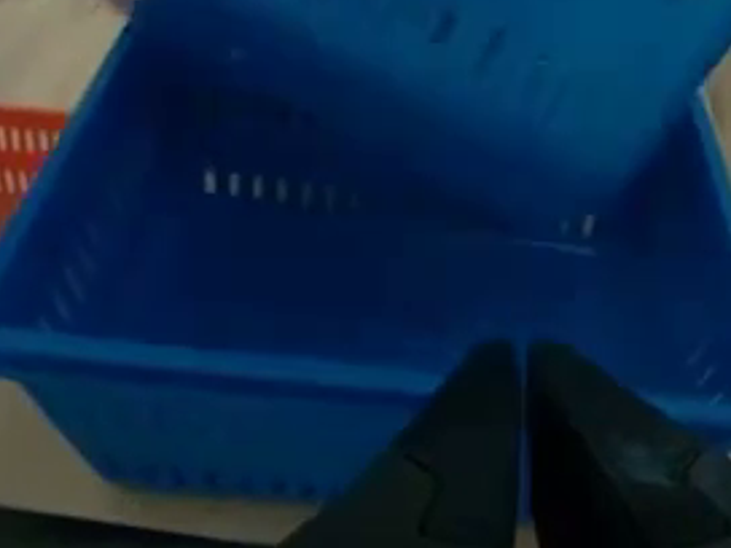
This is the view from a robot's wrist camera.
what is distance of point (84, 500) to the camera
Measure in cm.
36.6 cm
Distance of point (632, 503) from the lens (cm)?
6.6 cm
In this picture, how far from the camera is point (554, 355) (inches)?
3.9 in
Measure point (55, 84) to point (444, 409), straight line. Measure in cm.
53.6 cm
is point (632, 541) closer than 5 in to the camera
yes
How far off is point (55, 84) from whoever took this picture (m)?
0.562 m
